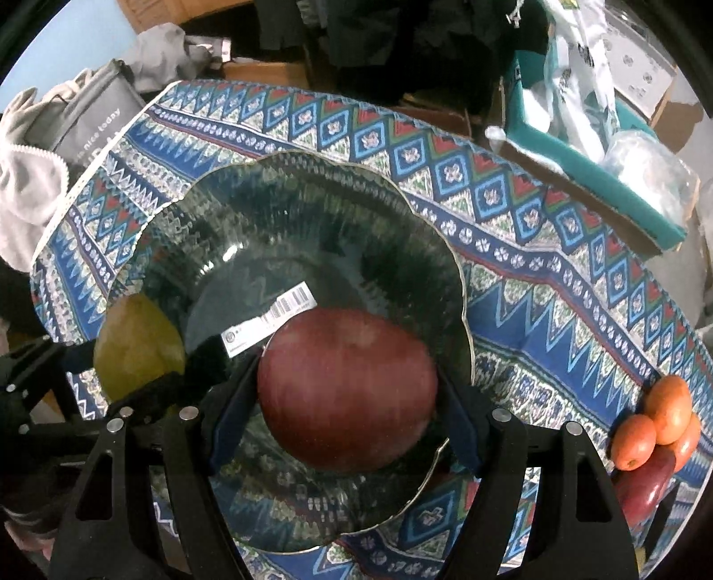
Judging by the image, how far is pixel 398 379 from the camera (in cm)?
8.1

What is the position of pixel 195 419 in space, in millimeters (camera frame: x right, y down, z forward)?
(-44, 39, 67)

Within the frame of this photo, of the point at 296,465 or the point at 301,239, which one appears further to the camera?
the point at 301,239

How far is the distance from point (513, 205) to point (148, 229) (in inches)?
11.34

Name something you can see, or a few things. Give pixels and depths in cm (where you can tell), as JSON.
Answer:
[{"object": "pear", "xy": [138, 348], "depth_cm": 11.7}, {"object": "red apple", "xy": [348, 393], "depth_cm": 7.8}, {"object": "barcode label", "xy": [272, 321]}, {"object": "teal bin", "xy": [593, 152]}, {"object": "dark red fruit", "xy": [646, 486]}, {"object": "grey bag", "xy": [89, 121]}]

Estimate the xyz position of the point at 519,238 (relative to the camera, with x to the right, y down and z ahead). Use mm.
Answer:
(126, -36, 167)

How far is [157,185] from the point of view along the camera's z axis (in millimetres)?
247

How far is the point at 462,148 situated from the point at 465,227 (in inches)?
2.77

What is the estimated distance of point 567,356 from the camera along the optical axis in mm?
127

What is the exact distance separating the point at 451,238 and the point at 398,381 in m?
0.13

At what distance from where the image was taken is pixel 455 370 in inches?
3.71

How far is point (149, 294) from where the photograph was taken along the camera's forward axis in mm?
197

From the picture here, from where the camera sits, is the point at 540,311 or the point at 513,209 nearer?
the point at 540,311

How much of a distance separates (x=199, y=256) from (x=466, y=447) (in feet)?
0.76

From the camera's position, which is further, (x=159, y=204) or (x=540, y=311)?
(x=159, y=204)

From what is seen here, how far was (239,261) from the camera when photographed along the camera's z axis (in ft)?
0.67

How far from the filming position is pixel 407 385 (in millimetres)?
82

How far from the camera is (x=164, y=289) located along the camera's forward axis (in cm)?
20.5
